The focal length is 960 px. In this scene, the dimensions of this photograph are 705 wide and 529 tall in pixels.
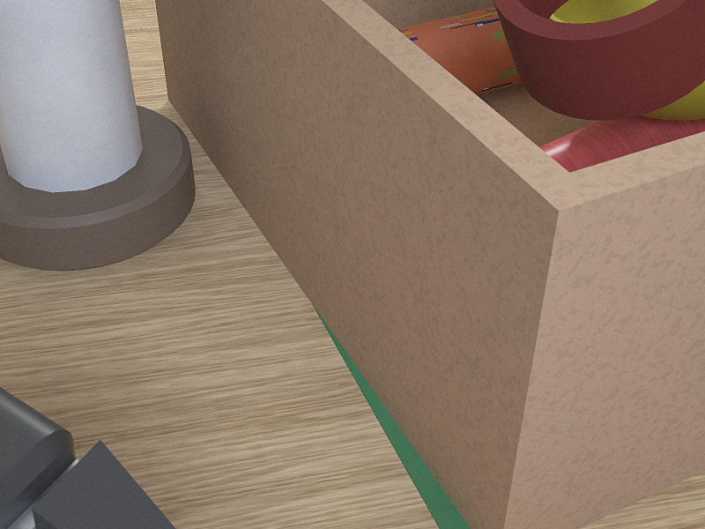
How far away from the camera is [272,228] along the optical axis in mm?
512

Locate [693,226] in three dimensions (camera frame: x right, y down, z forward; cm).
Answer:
(10.5, -1.2, 29.6)

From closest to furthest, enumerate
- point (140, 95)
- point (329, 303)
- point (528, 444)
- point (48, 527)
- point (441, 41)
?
point (48, 527) → point (528, 444) → point (329, 303) → point (441, 41) → point (140, 95)

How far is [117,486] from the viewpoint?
25.2 centimetres

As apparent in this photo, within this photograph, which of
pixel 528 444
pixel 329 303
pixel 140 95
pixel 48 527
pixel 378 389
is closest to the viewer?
pixel 48 527

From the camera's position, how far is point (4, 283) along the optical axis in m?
0.499

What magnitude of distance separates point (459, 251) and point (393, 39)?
8.1cm

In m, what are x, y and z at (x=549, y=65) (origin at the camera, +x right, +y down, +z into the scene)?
(0.080, -0.081, 0.390)

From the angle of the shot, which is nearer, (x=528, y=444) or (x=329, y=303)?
(x=528, y=444)

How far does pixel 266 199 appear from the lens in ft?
1.663

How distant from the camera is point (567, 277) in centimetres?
28.2

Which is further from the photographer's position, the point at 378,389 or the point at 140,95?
the point at 140,95

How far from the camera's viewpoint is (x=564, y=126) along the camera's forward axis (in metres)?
0.616

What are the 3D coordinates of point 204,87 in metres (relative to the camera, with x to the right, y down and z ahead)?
(-0.085, -0.102, 0.554)

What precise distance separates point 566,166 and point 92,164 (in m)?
0.241

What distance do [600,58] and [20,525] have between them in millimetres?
266

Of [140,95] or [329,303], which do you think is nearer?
[329,303]

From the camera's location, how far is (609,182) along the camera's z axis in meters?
0.273

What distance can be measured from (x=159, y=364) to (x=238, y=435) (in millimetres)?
60

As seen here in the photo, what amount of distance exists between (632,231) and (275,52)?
206mm

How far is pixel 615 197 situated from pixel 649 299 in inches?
2.11

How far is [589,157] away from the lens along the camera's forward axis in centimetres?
47.3

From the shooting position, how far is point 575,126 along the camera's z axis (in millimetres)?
616
